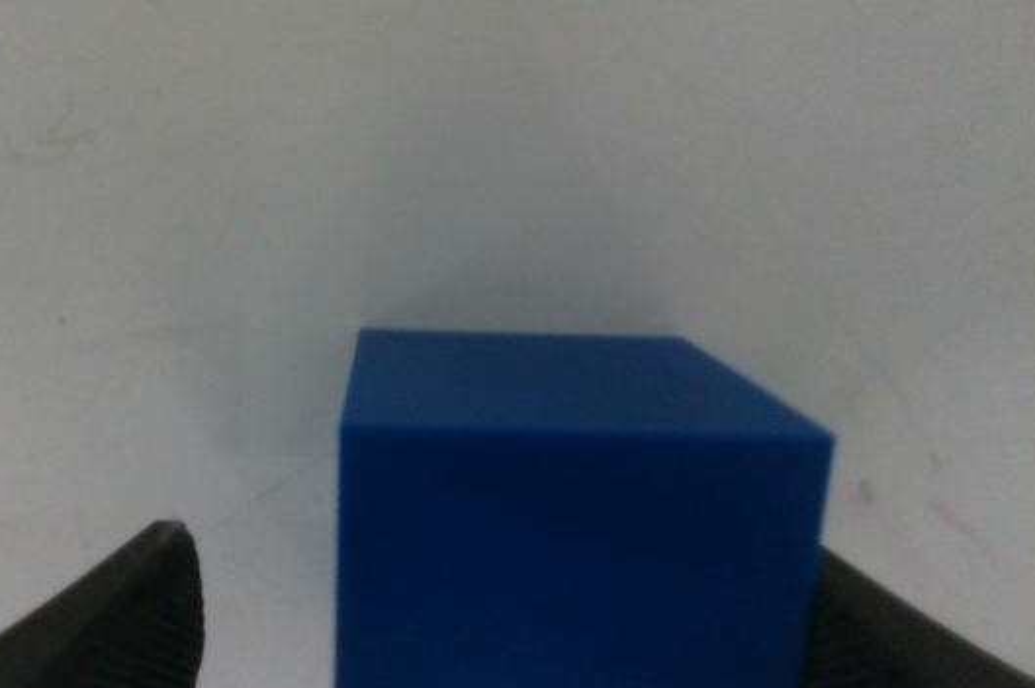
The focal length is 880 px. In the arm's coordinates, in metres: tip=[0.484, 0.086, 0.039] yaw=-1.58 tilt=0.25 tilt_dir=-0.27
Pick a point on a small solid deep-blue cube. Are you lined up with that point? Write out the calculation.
Small solid deep-blue cube: pixel (585, 481)
Going straight down, the gripper lands at: (464, 594)
Offset right in the picture ~ 0.011 m
Offset up in the picture ~ 0.020 m
Picture right, in the arm's axes = (cos(yaw), sin(yaw)) = (cos(-1.58), sin(-1.58)) = (-0.009, -1.000)
Picture up, in the arm's axes = (-sin(yaw), cos(yaw)) = (1.000, -0.009)
Move = offset right * picture right + offset up * picture up = 0.011 * (-0.009, -1.000) + 0.020 * (1.000, -0.009) = (0.020, -0.011) m
New position = tip + move = (0.484, 0.086) + (0.020, -0.011) = (0.504, 0.075) m
Distance to move = sqrt(0.020**2 + (-0.011)**2) = 0.023 m
Lined up (within 0.02 m)? 0.023 >= 0.02, so no
